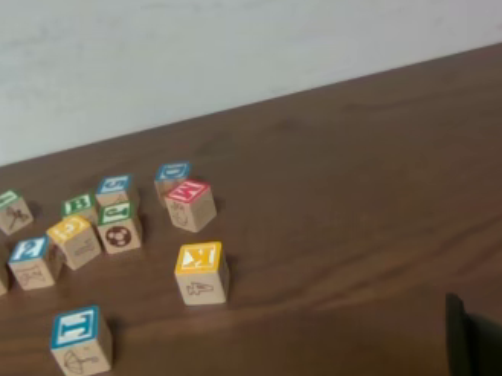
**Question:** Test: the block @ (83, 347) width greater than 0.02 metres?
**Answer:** Yes

